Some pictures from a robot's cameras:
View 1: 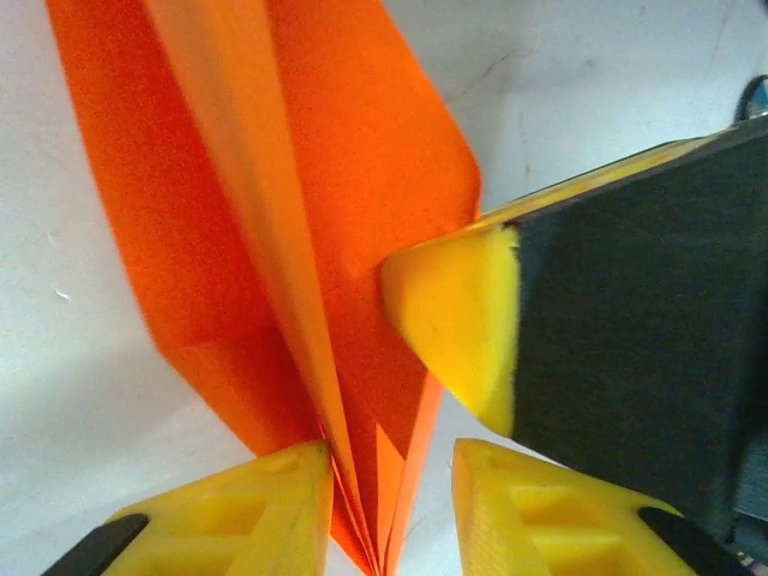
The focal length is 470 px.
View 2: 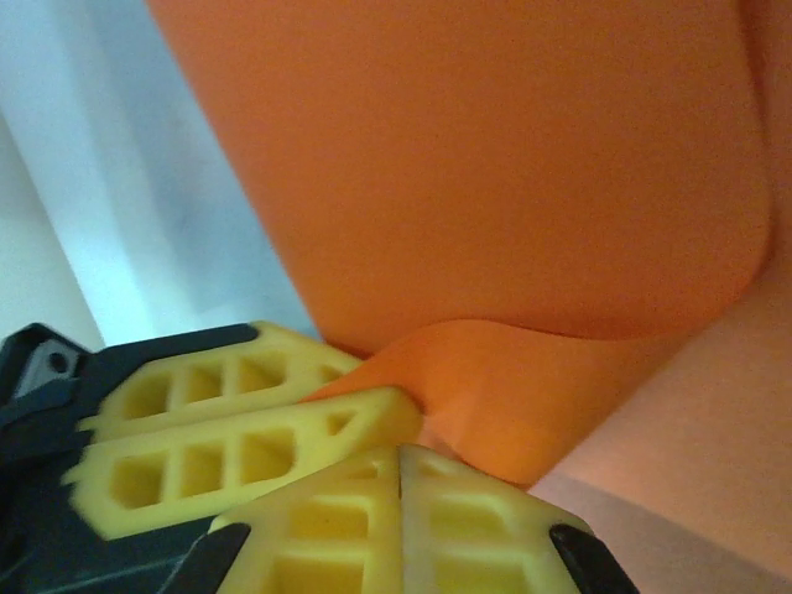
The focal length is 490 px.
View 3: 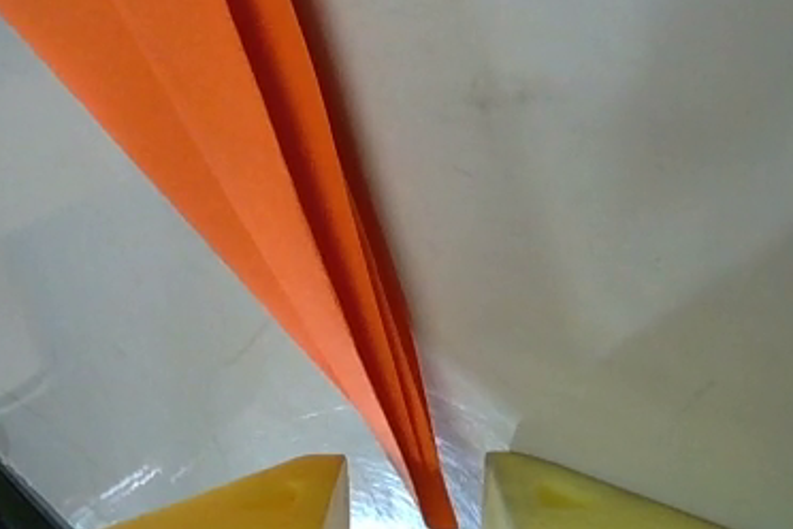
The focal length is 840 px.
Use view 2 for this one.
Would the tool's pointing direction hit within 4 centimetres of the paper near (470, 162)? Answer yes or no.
No

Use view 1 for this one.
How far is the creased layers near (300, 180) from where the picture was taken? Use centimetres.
11.3 centimetres

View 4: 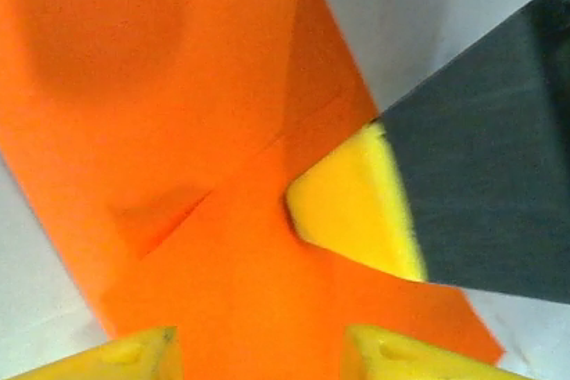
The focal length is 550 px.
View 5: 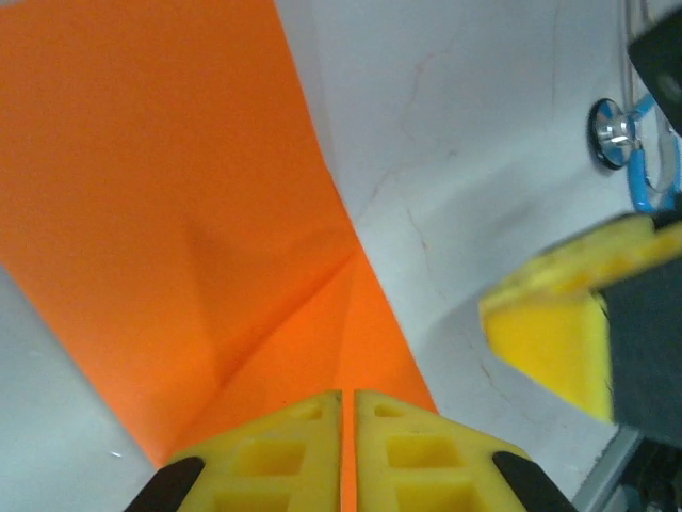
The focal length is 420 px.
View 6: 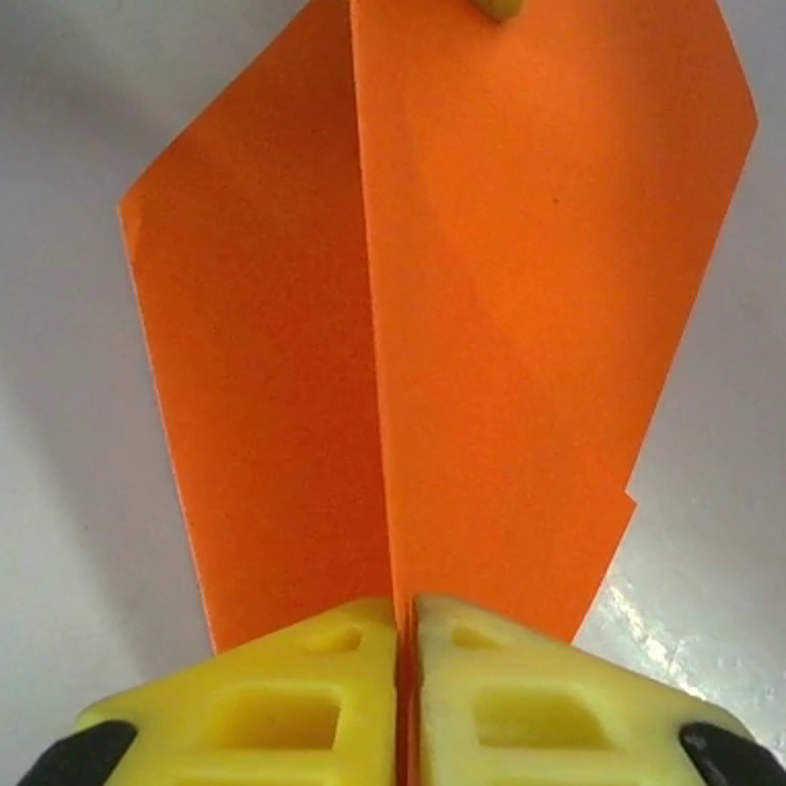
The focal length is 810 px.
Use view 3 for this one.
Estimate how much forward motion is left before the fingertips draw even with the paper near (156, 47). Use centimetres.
2.4 centimetres

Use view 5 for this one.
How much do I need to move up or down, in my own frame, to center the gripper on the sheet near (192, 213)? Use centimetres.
Up by 2.8 centimetres

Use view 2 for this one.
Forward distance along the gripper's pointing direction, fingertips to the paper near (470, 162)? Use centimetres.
0.7 centimetres

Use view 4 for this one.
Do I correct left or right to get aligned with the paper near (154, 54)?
Left

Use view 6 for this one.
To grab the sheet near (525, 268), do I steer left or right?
Right

